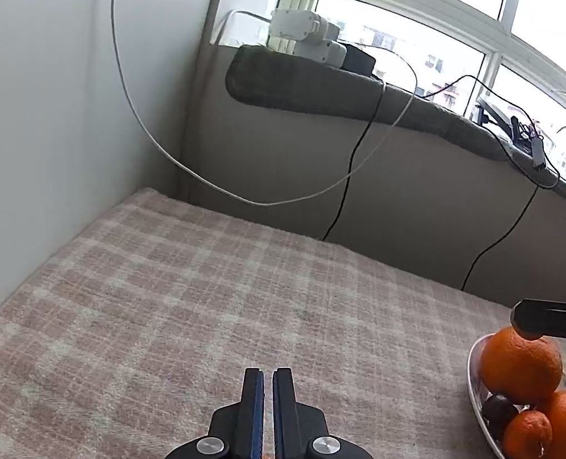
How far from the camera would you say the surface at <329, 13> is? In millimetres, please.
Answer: 1055
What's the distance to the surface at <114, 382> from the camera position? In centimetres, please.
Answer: 17.3
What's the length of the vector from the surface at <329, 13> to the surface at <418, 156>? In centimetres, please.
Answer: 91.4
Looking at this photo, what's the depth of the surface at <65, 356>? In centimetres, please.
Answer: 17.6
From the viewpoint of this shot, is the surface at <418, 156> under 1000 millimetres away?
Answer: yes
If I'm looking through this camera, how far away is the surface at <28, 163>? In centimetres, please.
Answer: 20.0
